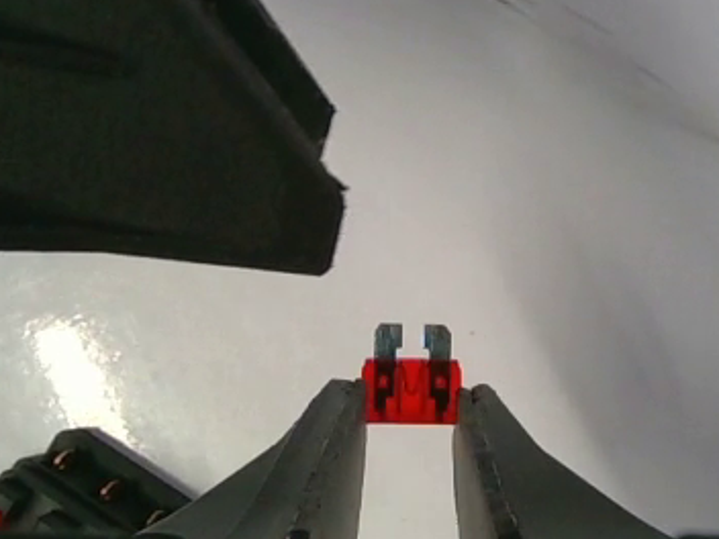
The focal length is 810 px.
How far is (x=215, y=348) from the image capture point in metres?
0.223

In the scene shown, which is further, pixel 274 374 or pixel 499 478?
pixel 274 374

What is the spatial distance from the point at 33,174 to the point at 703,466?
0.166m

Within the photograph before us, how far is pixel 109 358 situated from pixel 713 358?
16.2cm

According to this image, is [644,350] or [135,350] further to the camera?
[135,350]

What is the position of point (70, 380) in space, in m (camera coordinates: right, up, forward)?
(-0.081, -0.032, 0.232)

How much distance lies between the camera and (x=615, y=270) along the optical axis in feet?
0.661

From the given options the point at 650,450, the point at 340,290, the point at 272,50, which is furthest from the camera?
the point at 340,290

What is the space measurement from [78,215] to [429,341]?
0.069 meters

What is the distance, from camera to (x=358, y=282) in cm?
21.6

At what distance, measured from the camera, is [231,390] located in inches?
8.67

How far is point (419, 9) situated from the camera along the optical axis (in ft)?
0.731

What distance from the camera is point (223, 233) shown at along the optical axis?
0.104 m

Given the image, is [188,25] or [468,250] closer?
[188,25]

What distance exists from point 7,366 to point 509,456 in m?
0.182

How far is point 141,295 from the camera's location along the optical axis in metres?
0.230

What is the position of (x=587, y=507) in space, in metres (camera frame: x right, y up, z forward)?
(0.025, -0.026, 0.084)

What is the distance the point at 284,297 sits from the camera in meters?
0.221

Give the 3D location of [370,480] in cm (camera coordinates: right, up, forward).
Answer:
(0.3, -5.5, 20.9)

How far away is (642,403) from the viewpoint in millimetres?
196

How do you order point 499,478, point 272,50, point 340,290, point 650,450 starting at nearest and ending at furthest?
point 499,478
point 272,50
point 650,450
point 340,290

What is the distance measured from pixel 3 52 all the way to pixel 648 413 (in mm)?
164
